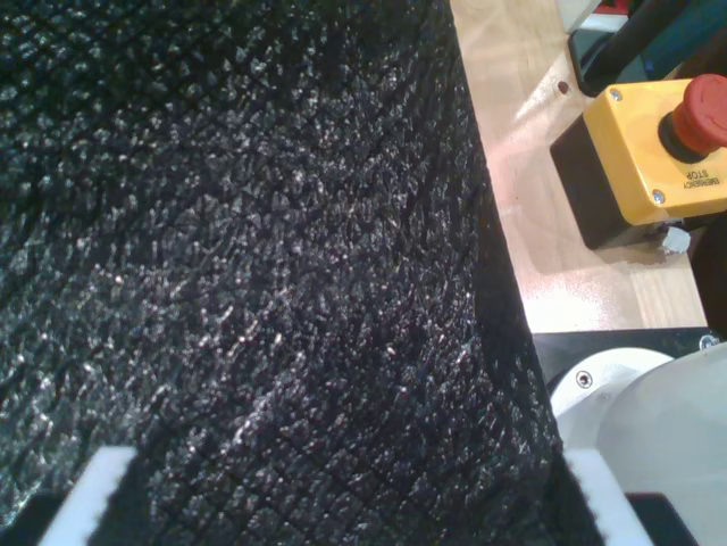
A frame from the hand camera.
Can you measure the spot at pixel (479,187) to the yellow emergency-stop box near (652,148) (cm)? Tell me briefly.
Roughly 11.7 centimeters in a straight line.
Estimate, in the real 3D scene, the distance from the black mat near (249,251) to the spot at pixel (242,269). Measure in cm. Tell me briefly.
roughly 0.7 centimeters
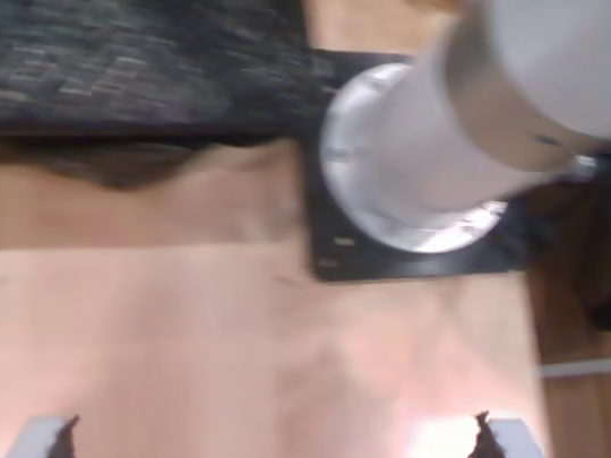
Can you measure the spot at pixel (237,449) to the black mounting plate near (325,243) (cm)? Tell me briefly.
Roughly 12.4 centimeters in a straight line.
Estimate, in the real 3D scene, the distance from the spot at pixel (435,169) to the spot at pixel (478,334). Measure in cm. Tell me briefly.
roughly 13.7 centimeters
